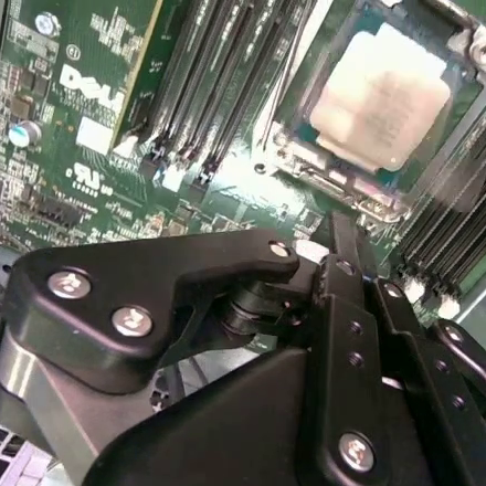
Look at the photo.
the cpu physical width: 4.4 centimeters.
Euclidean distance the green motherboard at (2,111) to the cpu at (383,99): 15.5 centimeters.
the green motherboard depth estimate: 17.8 centimeters.
